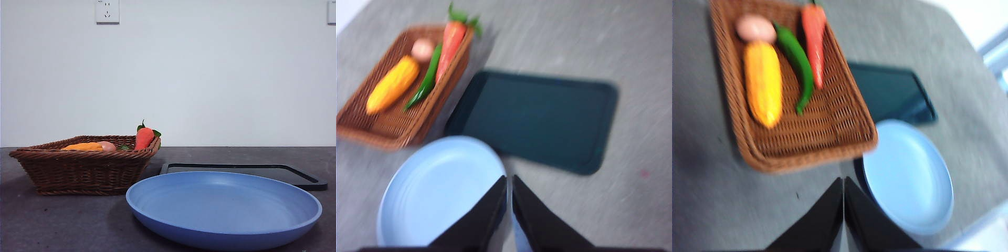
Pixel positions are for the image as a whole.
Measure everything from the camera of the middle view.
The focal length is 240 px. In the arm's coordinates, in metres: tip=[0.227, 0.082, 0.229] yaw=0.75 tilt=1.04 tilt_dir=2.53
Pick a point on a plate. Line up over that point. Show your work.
Plate: pixel (435, 194)
Where the gripper would land: (564, 248)
Gap right in the image ~ -0.182 m
Gap up in the image ~ 0.079 m
Image right, in the arm's axes = (cos(yaw), sin(yaw)) = (cos(0.75), sin(0.75)) = (0.732, 0.682)
Image up, in the arm's axes = (-sin(yaw), cos(yaw)) = (-0.682, 0.732)
Move = gap right * image right + gap up * image up = -0.182 * (0.732, 0.682) + 0.079 * (-0.682, 0.732) = (-0.187, -0.066) m
New position = tip + move = (0.227, 0.082) + (-0.187, -0.066) = (0.040, 0.016) m
Length of the move = sqrt((-0.187)**2 + (-0.066)**2) = 0.198 m
Lined up to begin with (within 0.02 m)? 0.198 >= 0.02, so no
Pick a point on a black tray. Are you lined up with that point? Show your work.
Black tray: pixel (546, 118)
Where the gripper would land: (564, 248)
Gap right in the image ~ -0.002 m
Gap up in the image ~ 0.182 m
Image right, in the arm's axes = (cos(yaw), sin(yaw)) = (cos(0.75), sin(0.75)) = (0.732, 0.682)
Image up, in the arm's axes = (-sin(yaw), cos(yaw)) = (-0.682, 0.732)
Move = gap right * image right + gap up * image up = -0.002 * (0.732, 0.682) + 0.182 * (-0.682, 0.732) = (-0.126, 0.132) m
New position = tip + move = (0.227, 0.082) + (-0.126, 0.132) = (0.101, 0.214) m
Length of the move = sqrt((-0.126)**2 + 0.132**2) = 0.182 m
Lined up (within 0.02 m)? 0.182 >= 0.02, so no
